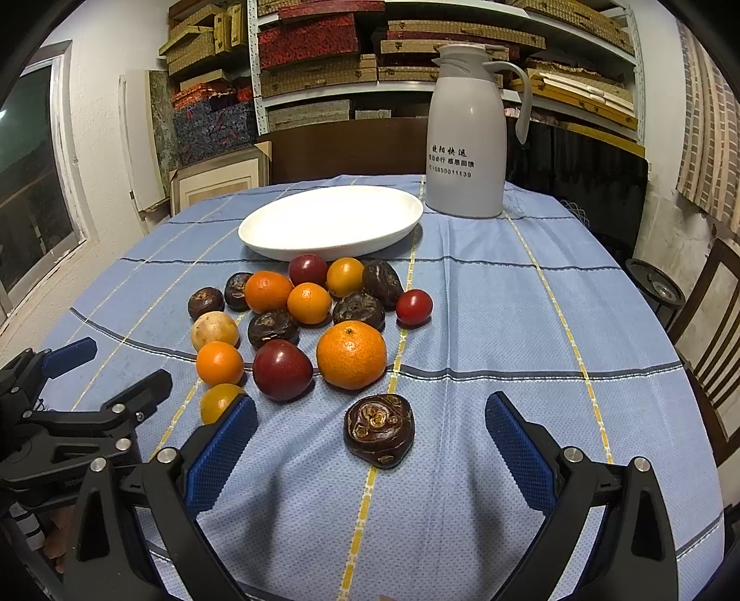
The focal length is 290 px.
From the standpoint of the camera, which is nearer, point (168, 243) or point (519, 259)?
point (519, 259)

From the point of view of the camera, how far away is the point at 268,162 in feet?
3.640

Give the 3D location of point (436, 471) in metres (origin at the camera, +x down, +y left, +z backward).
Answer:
(0.088, -0.037, -0.140)

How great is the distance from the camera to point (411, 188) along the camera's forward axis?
0.543m

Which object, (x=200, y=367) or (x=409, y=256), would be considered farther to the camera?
(x=409, y=256)

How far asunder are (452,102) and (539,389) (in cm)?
40.4

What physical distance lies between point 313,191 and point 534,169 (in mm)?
1036

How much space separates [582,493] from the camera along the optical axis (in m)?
0.047

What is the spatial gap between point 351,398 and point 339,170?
119.0 cm

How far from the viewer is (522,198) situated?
1.613 feet

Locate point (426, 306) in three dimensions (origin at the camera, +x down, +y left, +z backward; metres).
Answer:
(-0.007, -0.044, -0.226)

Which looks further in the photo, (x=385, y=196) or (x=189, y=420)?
(x=385, y=196)

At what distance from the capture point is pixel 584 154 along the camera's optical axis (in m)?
0.843

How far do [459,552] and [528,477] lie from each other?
3.01 inches

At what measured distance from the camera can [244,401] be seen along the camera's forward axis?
0.335ft

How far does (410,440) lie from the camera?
0.145m

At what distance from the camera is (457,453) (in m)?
0.147

